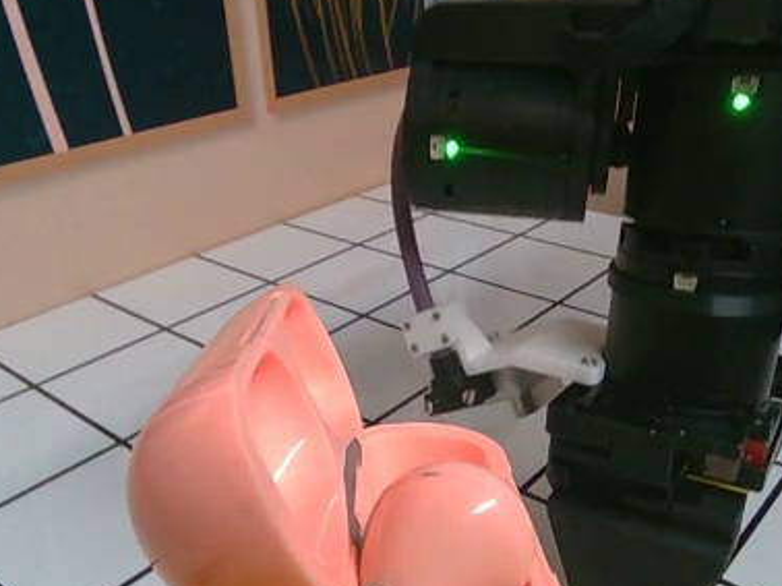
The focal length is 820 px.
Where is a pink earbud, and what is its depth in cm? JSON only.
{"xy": [449, 543], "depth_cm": 6.7}
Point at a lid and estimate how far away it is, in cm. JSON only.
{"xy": [257, 471], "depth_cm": 5.7}
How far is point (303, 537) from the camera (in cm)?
6.1
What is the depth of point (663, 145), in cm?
24.6
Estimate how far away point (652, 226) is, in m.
0.255
